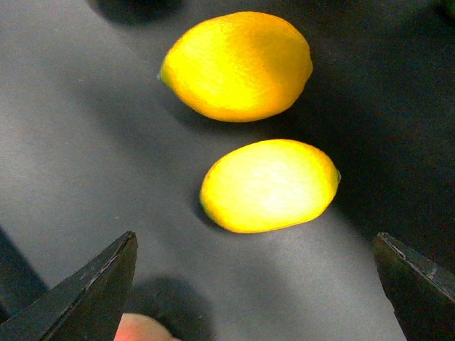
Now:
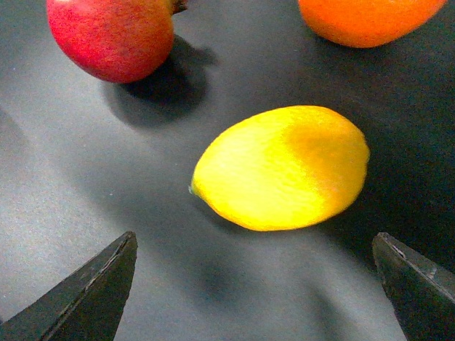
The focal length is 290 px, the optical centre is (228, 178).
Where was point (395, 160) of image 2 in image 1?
[330, 83]
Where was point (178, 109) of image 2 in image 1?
[154, 13]
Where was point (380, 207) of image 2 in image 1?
[312, 117]
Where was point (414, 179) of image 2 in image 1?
[342, 99]
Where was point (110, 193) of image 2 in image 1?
[84, 80]
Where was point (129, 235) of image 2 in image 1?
on the gripper
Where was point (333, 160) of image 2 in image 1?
[276, 57]
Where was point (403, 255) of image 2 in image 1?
on the gripper
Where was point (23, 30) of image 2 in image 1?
out of view
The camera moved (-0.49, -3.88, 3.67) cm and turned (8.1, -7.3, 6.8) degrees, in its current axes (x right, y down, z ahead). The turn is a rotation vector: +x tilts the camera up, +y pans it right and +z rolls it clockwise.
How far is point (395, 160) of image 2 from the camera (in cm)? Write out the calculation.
In image 1: (330, 83)
Lens distortion: small
Without the rotation = (330, 83) rotated by (-8.1, 7.3, -6.8) degrees = (359, 109)
Disparity in y = 109 - 160 = -51 px
Pixels from centre = 109 - 178 = -69 px
Depth = (focal length · move down - pixels from centre · move ahead) / disparity = (290 · (-3.88) - (-69) · 3.67) / (-51) = (-1125.2 - (-253.23)) / (-51) = -871.97 / (-51) = 17.1 cm
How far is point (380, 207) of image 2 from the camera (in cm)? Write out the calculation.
In image 1: (312, 117)
Lens distortion: small
Without the rotation = (312, 117) rotated by (-8.1, 7.3, -6.8) degrees = (346, 145)
Disparity in y = 145 - 207 = -62 px
Pixels from centre = 145 - 178 = -33 px
Depth = (focal length · move down - pixels from centre · move ahead) / disparity = (290 · (-3.88) - (-33) · 3.67) / (-62) = (-1125.2 - (-121.11)) / (-62) = -1004.09 / (-62) = 16.2 cm
